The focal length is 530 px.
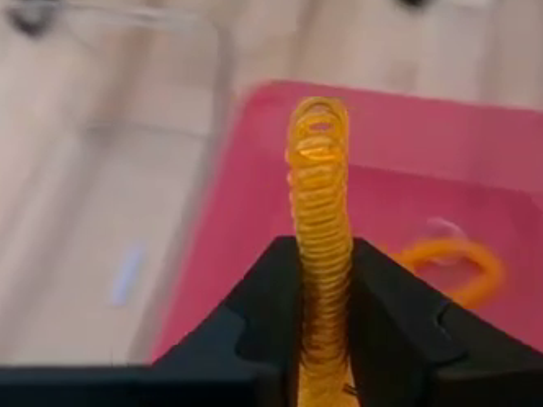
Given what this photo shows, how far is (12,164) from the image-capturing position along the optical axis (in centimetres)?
40.1

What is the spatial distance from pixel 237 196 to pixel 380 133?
95mm

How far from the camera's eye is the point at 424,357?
0.062 meters

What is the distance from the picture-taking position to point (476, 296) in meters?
0.306

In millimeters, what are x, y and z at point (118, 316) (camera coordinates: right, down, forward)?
(-95, 70, 335)

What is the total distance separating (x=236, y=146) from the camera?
0.307m

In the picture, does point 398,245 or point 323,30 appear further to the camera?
point 323,30

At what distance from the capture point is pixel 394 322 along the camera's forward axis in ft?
0.233

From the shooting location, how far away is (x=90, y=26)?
18.10 inches

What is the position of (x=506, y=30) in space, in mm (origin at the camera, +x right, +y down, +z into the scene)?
(183, -135, 402)

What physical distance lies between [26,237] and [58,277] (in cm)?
4.2

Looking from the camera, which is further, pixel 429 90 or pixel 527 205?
pixel 429 90

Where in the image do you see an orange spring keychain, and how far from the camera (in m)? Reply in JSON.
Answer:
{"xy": [318, 193], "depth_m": 0.095}

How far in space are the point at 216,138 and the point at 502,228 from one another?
203 mm

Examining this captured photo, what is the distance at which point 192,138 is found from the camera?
390mm

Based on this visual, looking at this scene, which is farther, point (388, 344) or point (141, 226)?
point (141, 226)

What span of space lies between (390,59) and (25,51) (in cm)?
31.3

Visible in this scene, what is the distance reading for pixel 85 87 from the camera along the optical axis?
16.82 inches
